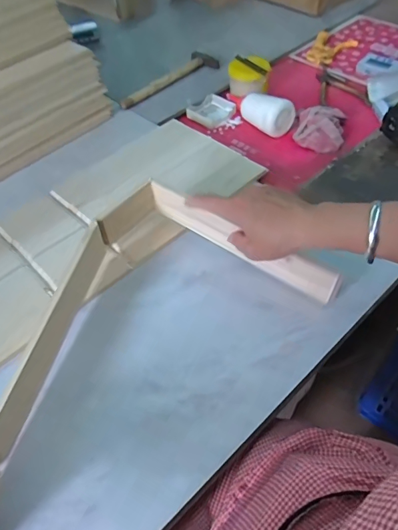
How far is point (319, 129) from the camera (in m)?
0.73
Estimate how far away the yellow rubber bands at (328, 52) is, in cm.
96.5
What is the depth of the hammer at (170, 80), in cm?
88.7
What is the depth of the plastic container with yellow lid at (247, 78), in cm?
85.1
